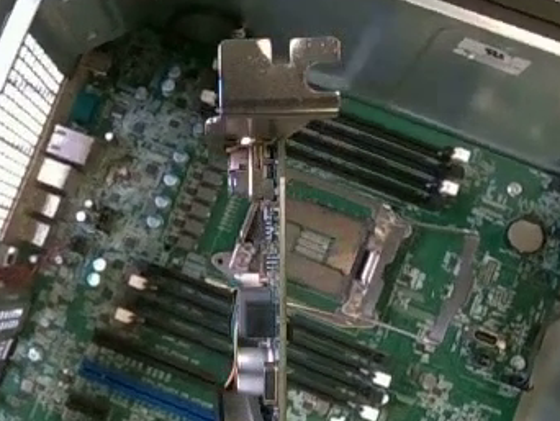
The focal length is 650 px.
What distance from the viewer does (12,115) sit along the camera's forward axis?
0.958ft

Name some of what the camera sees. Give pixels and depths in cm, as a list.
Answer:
- stamped silver bracket (275, 87): 13.3 cm

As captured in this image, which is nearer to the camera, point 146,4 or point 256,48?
point 256,48

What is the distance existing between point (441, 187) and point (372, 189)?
0.126ft

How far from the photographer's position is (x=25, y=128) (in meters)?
0.318

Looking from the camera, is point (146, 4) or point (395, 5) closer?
point (395, 5)

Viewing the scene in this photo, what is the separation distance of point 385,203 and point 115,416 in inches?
7.92

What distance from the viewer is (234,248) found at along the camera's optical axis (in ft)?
1.237

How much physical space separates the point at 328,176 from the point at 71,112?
0.157m

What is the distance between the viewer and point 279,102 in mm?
133

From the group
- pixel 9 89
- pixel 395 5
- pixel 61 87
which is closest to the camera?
pixel 395 5

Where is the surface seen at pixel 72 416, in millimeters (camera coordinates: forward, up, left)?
(362, -121, 121)

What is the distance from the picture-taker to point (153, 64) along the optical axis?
39.3cm

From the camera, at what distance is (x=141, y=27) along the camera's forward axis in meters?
0.396

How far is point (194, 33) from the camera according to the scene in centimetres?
38.0

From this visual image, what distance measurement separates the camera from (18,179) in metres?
0.335

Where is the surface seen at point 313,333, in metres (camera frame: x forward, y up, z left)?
(0.373, -0.071, -0.019)

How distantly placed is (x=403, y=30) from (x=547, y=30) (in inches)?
2.20
